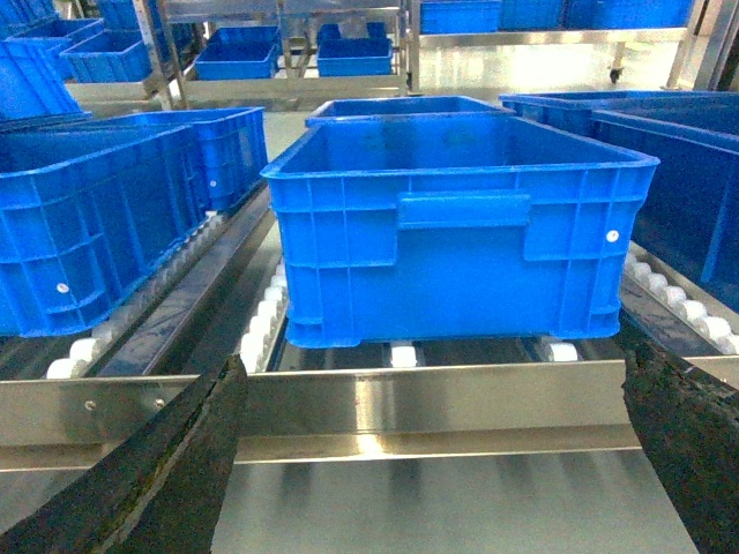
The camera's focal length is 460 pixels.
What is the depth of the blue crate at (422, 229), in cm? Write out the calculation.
True span ≈ 29.0 cm
Edge pixels: (282, 234), (631, 222)
Apparent span = √((631 - 282)² + (234 - 222)²) = 349 px
Distance from the camera = focal length × true span / apparent span = 460 × 29.0 / 349 = 38.2 cm
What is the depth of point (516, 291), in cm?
40.1
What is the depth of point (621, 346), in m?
0.454
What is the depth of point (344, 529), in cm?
57.1
